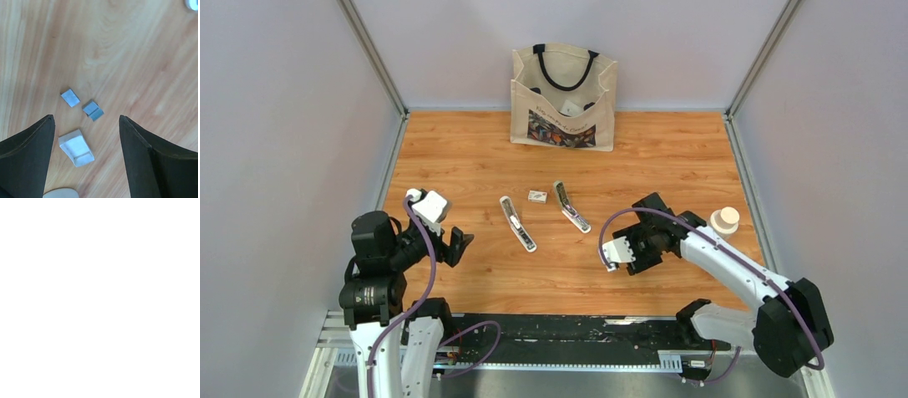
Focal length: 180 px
How far is it from the fingertips to the small white tray @ <76, 147>? Answer in a sentence. Answer: Distance is 3.6 in.
